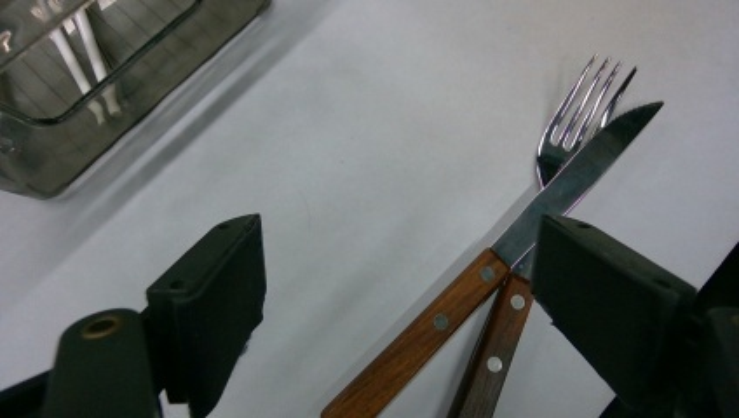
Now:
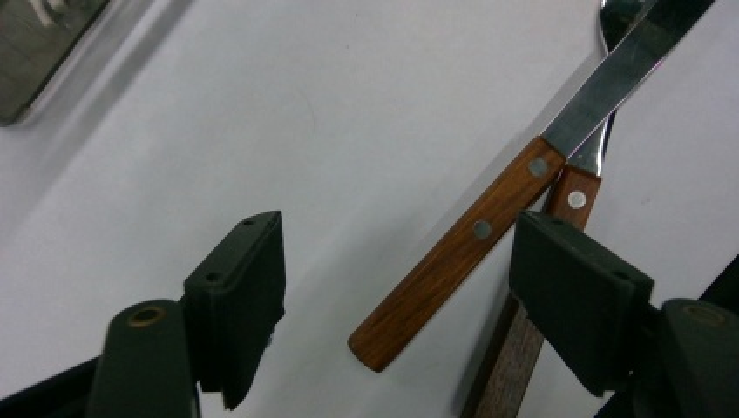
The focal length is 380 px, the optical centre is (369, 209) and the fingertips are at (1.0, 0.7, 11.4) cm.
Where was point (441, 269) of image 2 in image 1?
[405, 353]
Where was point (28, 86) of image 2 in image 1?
[73, 169]
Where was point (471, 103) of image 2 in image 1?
[437, 216]
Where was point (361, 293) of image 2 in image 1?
[335, 370]
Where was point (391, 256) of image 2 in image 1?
[363, 339]
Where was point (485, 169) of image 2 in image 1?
[446, 271]
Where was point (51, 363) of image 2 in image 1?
out of view
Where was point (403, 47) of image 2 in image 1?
[386, 167]
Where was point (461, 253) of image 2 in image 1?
[422, 340]
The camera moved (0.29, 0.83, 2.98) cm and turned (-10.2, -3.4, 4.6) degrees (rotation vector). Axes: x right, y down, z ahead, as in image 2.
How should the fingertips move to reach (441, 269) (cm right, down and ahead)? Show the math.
Same point in image 1: (405, 353)
Lens distortion: small
With the camera's turn undone = (405, 353) rotated by (10.2, 3.4, -4.6) degrees = (434, 277)
Disparity in y = 277 - 269 = 8 px, too small to triangulate
Estimated depth ≈ 13.1 cm
Right of the camera = (x - centre x) × depth / focal length = (441 - 369) × 13.1 / 380 = 2.5 cm
Down from the camera = (y - centre y) × depth / focal length = (269 - 209) × 13.1 / 380 = 2.1 cm
From the fingertips = (right, down, depth) - fingertips = (2.5, 2.1, 13.1) - (1.0, 0.7, 11.4) = (1.5, 1.4, 1.7) cm
Between the fingers? maybe
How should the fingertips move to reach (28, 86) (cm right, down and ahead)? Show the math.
Same point in image 1: (73, 169)
Lens distortion: small
With the camera's turn undone = (73, 169) rotated by (10.2, 3.4, -4.6) degrees = (95, 125)
Disparity in x = 95 - 28 = 67 px
Pixels from centre = 95 - 369 = -274 px
Depth = (focal length × move right - pixels from centre × move ahead) / disparity = (380 × 0.29 - (-274) × 2.98) / 67 = (110.2 - (-816.52)) / 67 = 926.72 / 67 = 13.8 cm
Right of the camera = (x - centre x) × depth / focal length = (28 - 369) × 13.8 / 380 = -12.4 cm
Down from the camera = (y - centre y) × depth / focal length = (86 - 209) × 13.8 / 380 = -4.5 cm
From the fingertips = (right, down, depth) - fingertips = (-12.4, -4.5, 13.8) - (1.0, 0.7, 11.4) = (-13.4, -5.2, 2.4) cm
Between the fingers? no
